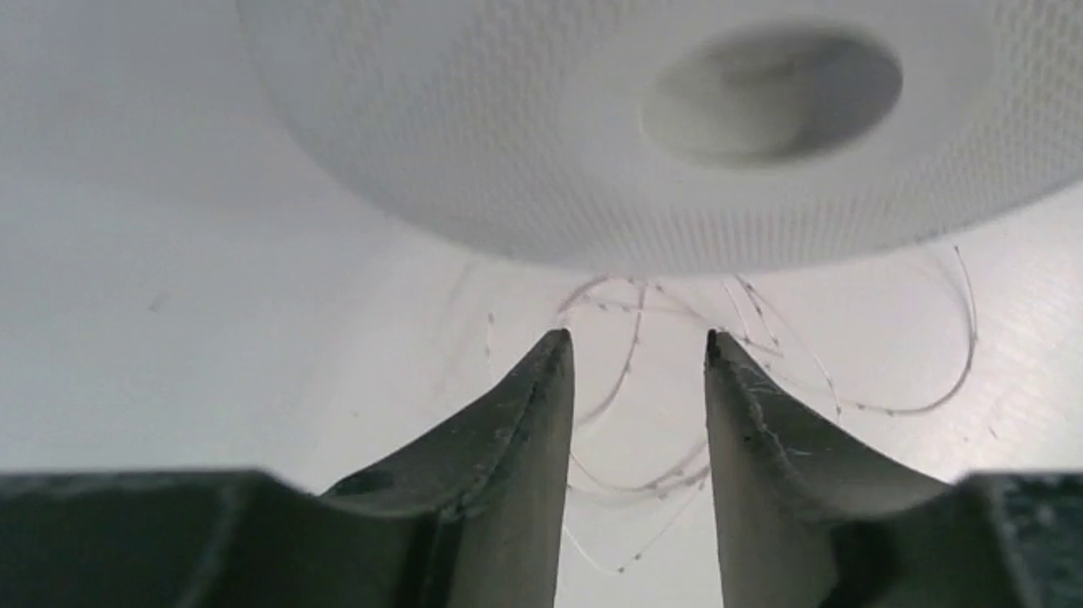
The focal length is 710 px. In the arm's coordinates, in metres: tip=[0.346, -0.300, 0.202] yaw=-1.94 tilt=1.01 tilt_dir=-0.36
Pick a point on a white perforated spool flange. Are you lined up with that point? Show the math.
White perforated spool flange: pixel (480, 0)
Going straight down, the gripper lands at: (652, 349)
Offset right in the picture ≈ -0.023 m
Offset up in the picture ≈ 0.053 m
Picture right, in the arm's axes = (cos(yaw), sin(yaw)) = (cos(-1.94), sin(-1.94)) = (-0.361, -0.933)
Picture up, in the arm's axes = (-sin(yaw), cos(yaw)) = (0.933, -0.361)
Move = offset right * picture right + offset up * picture up = -0.023 * (-0.361, -0.933) + 0.053 * (0.933, -0.361) = (0.058, 0.002) m
Goal = tip + move = (0.346, -0.300) + (0.058, 0.002) = (0.404, -0.298) m
Distance to move = sqrt(0.058^2 + 0.002^2) = 0.058 m
Lined up (within 0.02 m)? 0.058 >= 0.02, so no
